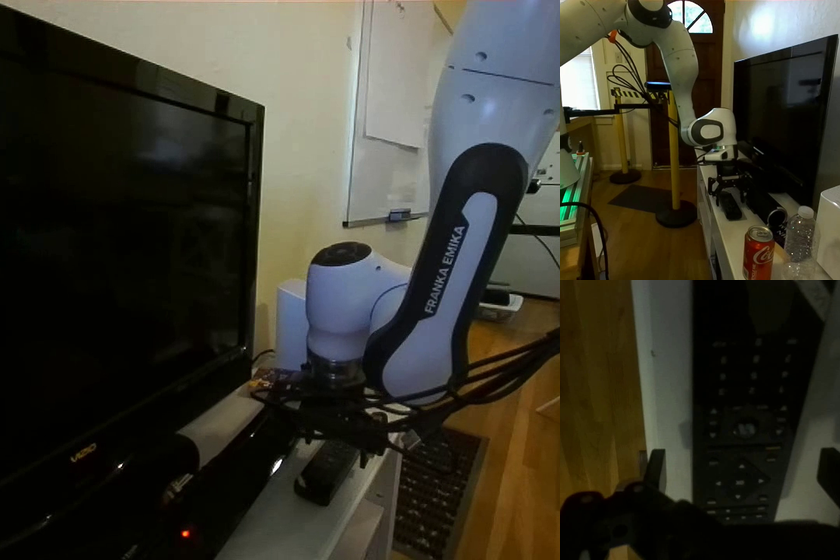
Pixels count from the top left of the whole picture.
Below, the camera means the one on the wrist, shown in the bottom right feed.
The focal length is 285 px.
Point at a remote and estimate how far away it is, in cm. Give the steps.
Pixel: (749, 404)
Edges: (691, 402), (804, 402)
Span in the image = 804 - 691 = 113 px
Actual span ≈ 5.9 cm
Distance = focal length · actual span / span in the image = 285 · 5.9 / 113 = 14.9 cm
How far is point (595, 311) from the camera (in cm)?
69.5
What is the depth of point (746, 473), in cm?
17.4
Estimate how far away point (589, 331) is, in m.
0.720
